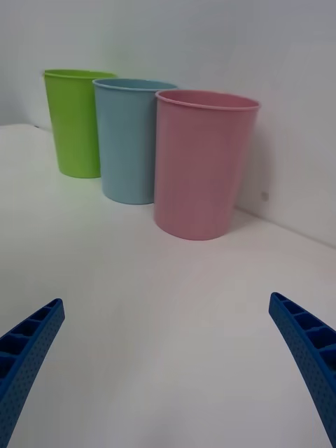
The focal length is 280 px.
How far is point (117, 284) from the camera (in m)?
0.382
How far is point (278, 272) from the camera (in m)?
0.428
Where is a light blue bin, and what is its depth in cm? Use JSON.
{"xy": [126, 119], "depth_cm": 47.6}
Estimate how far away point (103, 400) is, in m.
0.256
